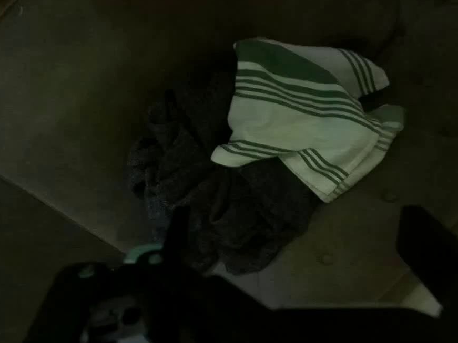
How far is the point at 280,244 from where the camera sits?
73.4 centimetres

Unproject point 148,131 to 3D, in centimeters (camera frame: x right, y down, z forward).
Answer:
(-14.0, -7.0, 66.7)

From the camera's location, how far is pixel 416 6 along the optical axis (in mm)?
774

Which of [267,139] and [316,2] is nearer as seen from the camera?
[267,139]

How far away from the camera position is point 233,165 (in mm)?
655

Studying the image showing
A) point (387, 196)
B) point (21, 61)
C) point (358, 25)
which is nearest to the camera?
point (21, 61)

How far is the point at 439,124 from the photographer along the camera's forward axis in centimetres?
71.1

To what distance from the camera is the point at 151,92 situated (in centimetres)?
69.5

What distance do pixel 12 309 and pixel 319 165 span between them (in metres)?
0.631

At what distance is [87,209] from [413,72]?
0.706 metres

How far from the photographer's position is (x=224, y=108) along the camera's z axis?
65.4 cm

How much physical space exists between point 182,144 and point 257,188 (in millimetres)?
153

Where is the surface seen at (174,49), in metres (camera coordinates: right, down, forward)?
(-0.097, -0.216, 0.681)

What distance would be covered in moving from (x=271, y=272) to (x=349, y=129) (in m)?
0.304

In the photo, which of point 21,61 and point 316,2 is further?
point 316,2

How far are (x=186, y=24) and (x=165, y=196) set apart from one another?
303 millimetres

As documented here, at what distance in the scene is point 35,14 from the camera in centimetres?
61.7

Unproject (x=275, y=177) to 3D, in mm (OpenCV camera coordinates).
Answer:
(82, 10, 690)

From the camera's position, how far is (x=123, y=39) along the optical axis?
25.76 inches

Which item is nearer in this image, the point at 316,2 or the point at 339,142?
the point at 339,142

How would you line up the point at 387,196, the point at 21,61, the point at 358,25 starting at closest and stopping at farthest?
the point at 21,61
the point at 387,196
the point at 358,25

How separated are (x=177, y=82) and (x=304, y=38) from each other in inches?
10.67

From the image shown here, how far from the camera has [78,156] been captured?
71.2 cm
